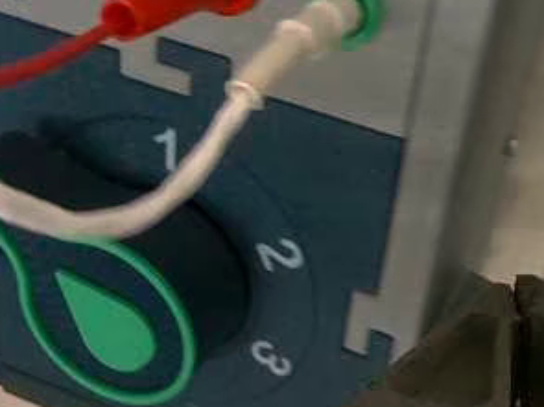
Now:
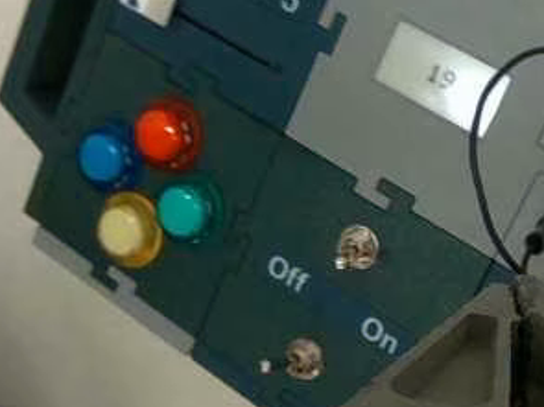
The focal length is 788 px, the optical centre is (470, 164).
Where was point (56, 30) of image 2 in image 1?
out of view
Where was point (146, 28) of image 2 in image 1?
out of view
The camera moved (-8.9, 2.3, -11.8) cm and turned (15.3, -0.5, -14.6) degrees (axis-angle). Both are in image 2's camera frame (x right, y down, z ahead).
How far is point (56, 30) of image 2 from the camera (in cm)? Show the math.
Same point in image 1: out of view, so can't triangulate
Depth by eye ≈ 35.8 cm
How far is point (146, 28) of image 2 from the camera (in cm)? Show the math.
Same point in image 1: out of view, so can't triangulate
Depth by eye ≈ 33.4 cm
